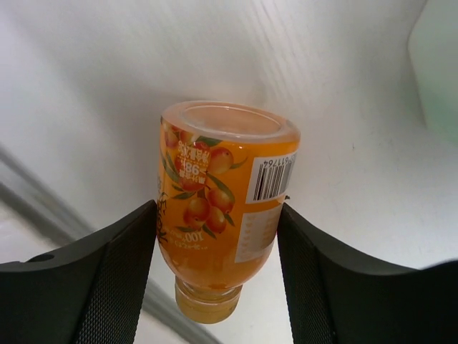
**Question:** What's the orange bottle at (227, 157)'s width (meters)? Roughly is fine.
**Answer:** 0.05

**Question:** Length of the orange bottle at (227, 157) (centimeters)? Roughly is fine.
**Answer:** 12

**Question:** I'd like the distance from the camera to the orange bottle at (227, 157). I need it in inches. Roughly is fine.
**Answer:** 4

